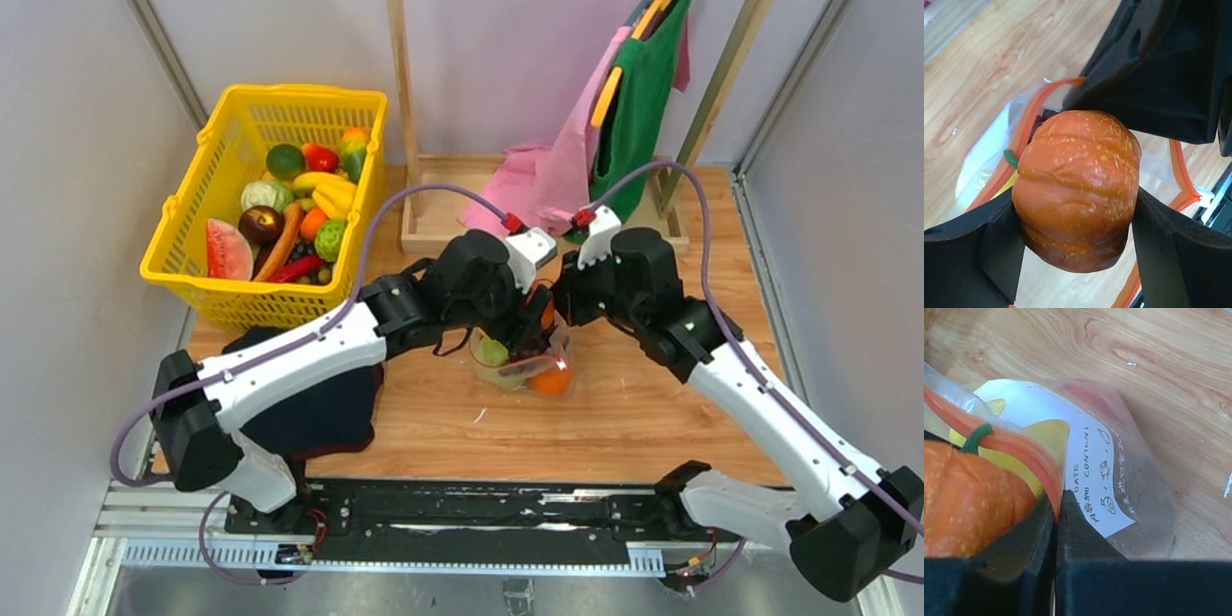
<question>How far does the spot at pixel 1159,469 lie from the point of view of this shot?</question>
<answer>The camera is 0.357 m from the spot at pixel 1159,469.</answer>
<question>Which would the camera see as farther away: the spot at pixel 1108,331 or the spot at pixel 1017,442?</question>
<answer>It's the spot at pixel 1108,331.</answer>
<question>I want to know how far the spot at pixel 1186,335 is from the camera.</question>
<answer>About 0.370 m.</answer>
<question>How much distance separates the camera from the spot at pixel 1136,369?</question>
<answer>I'd say 0.377 m.</answer>
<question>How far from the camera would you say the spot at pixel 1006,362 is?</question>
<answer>That's 0.413 m.</answer>
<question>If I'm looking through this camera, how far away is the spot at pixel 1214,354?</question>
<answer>Close to 0.360 m.</answer>
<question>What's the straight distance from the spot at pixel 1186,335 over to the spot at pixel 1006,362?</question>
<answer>Approximately 0.200 m.</answer>
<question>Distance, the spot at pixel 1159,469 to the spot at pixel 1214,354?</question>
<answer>Close to 0.129 m.</answer>
